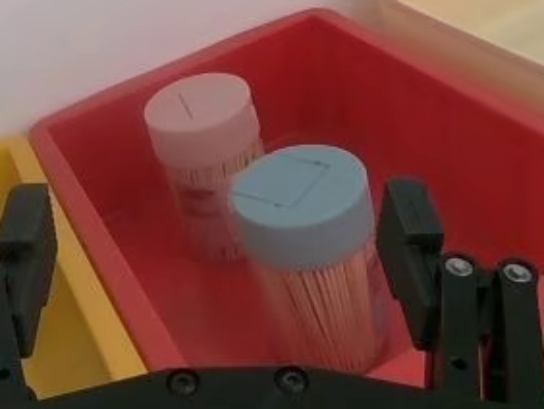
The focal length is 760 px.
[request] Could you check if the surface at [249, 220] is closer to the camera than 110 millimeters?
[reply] No.
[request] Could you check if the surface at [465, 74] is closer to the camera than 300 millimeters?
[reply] No.
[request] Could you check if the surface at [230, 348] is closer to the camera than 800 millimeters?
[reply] Yes.
